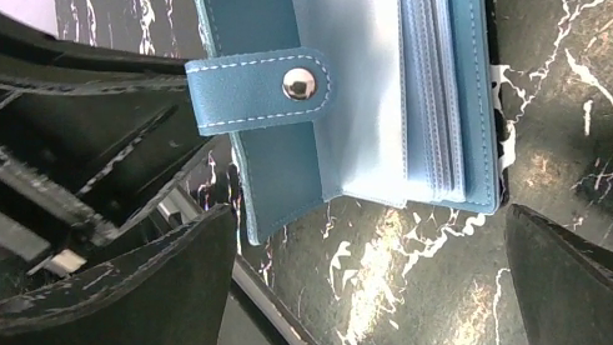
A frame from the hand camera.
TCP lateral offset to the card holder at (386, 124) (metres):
0.005 to the right
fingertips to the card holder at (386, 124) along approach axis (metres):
0.049
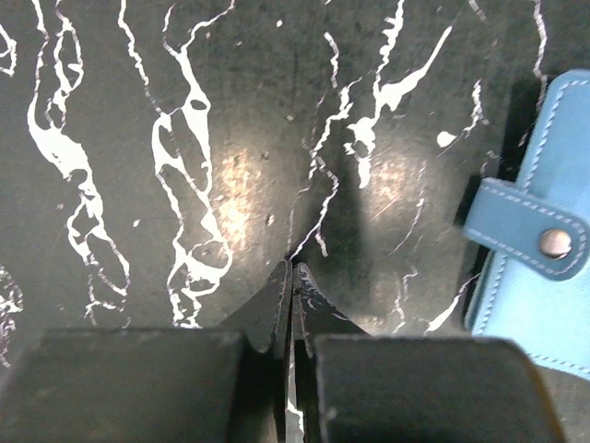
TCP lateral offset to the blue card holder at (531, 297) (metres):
0.089 to the right
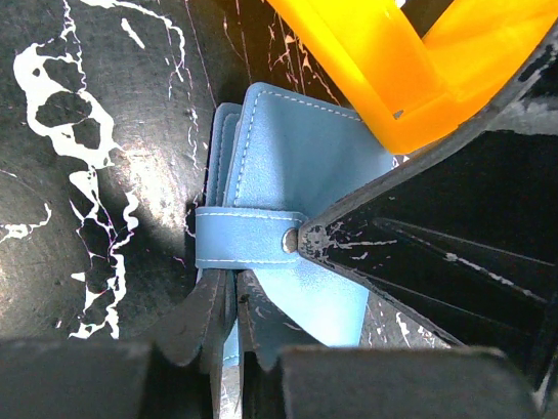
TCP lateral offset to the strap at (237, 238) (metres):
0.003 to the right
